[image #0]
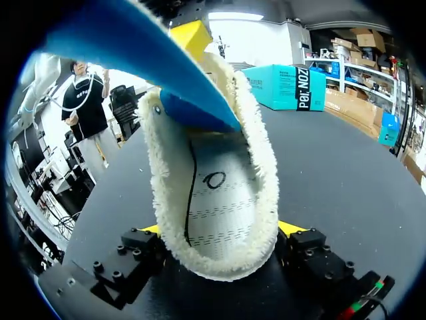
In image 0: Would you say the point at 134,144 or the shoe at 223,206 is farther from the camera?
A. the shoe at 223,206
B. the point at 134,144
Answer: B
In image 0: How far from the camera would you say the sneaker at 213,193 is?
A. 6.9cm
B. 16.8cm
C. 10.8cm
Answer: C
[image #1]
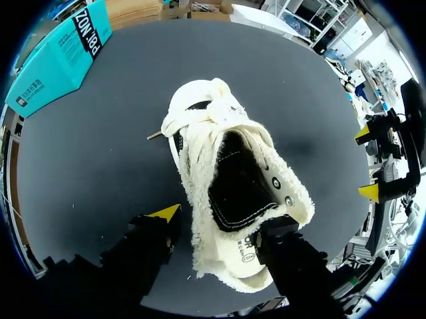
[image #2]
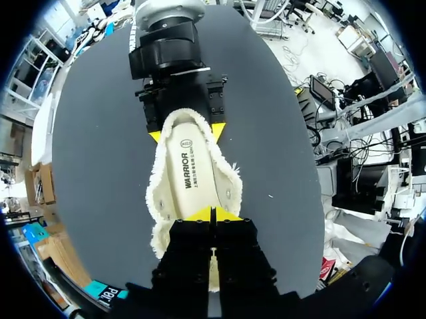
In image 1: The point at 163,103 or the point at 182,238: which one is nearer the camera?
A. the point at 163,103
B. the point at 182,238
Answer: B
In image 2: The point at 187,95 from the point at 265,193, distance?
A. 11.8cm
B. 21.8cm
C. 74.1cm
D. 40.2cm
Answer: B
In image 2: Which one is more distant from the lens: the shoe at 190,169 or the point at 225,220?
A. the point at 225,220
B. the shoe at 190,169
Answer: B
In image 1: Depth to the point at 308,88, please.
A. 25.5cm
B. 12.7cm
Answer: A
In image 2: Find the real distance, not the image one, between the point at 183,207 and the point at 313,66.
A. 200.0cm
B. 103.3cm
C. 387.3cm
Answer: A
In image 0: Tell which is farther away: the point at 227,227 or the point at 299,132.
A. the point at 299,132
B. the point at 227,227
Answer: A
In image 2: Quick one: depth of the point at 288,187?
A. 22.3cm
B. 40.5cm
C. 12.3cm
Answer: A
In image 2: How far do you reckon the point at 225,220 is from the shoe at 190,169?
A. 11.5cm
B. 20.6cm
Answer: A
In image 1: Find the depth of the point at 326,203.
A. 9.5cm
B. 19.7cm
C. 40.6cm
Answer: B
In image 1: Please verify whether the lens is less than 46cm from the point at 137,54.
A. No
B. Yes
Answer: B
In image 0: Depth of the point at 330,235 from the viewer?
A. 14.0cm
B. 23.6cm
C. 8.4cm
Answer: C
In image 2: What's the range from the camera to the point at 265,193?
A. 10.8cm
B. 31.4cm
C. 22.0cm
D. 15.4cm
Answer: C
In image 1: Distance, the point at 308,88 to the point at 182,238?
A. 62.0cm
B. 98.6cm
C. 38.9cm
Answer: C
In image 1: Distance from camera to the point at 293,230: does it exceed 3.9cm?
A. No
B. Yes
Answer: B
